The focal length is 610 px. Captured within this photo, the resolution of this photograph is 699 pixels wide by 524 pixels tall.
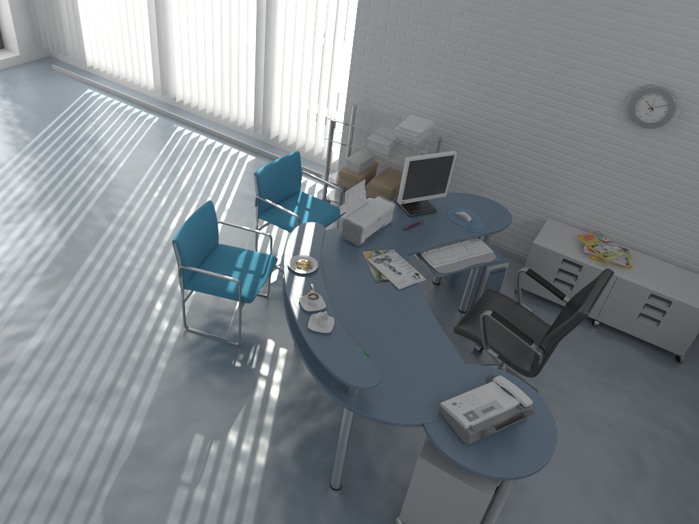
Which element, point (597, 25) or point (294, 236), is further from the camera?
point (597, 25)

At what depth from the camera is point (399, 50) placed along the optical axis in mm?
4714

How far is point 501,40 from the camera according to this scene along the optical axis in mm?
4285

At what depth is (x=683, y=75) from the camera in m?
3.82

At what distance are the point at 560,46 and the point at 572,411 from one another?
2.43m

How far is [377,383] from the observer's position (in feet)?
8.60

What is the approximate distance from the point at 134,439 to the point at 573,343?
2.98 metres

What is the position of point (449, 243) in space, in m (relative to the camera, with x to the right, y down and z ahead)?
(0.63, -0.12, 3.82)

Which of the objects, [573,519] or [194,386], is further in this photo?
[194,386]

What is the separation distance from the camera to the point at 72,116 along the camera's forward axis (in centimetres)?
611

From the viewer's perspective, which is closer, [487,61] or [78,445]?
[78,445]

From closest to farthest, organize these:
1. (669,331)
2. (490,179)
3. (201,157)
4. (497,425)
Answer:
(497,425) < (669,331) < (490,179) < (201,157)

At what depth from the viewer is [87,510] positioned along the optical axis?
2949 mm

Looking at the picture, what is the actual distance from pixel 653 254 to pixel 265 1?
3808mm

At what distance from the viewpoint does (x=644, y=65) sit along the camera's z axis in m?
3.91

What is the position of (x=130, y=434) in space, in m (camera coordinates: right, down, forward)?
(-1.20, 0.94, 3.31)

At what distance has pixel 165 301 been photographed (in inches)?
164

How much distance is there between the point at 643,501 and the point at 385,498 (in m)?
1.45

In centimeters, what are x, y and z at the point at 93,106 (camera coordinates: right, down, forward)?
(-268, -163, 634)

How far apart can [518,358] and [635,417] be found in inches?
37.8

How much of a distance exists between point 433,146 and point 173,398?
2844 millimetres

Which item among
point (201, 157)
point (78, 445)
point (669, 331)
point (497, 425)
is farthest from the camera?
point (201, 157)

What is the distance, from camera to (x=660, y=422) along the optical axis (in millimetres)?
3825
